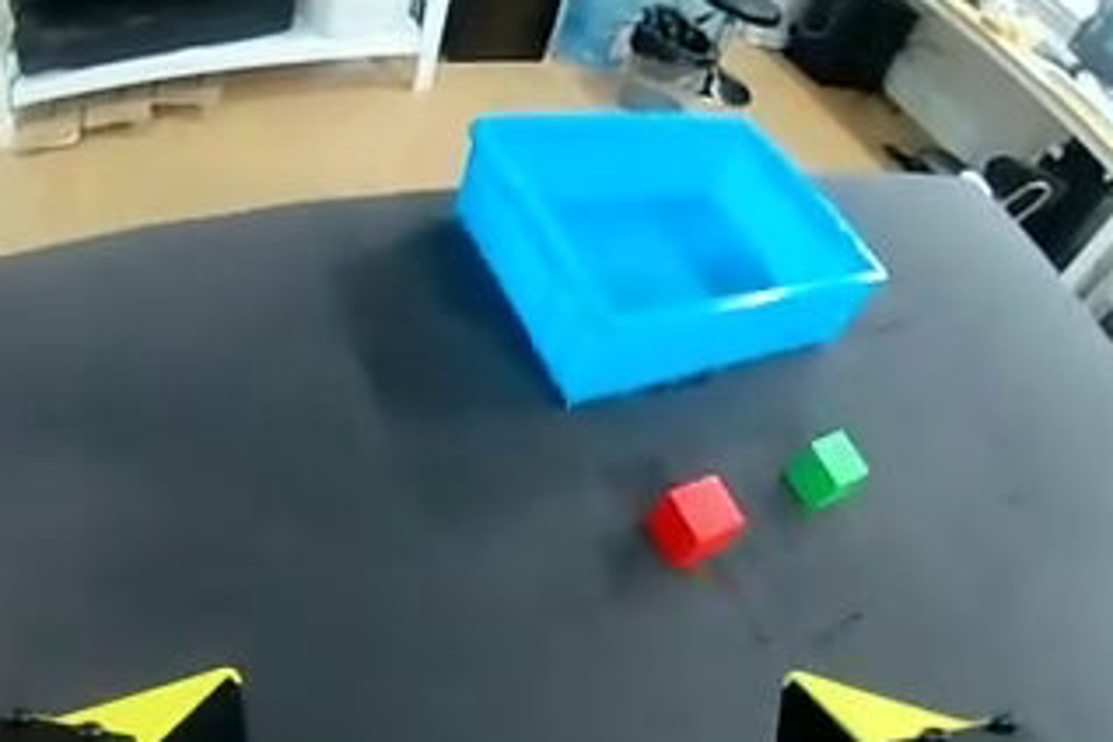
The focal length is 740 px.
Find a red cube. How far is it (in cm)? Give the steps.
Pixel: (698, 519)
Opposite edges: (655, 545), (730, 500)
Span in the image = sqrt((730 - 655)^2 + (545 - 500)^2) = 87 px
Real span ≈ 4.2 cm
Depth = focal length * real span / span in the image = 740 * 4.2 / 87 = 35.7 cm
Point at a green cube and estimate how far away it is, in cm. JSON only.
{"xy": [831, 467], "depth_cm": 36.9}
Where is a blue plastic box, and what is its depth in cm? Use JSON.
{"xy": [666, 250], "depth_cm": 48.0}
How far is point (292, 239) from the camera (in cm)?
41.2
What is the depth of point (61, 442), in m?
0.29
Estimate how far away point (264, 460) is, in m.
0.33
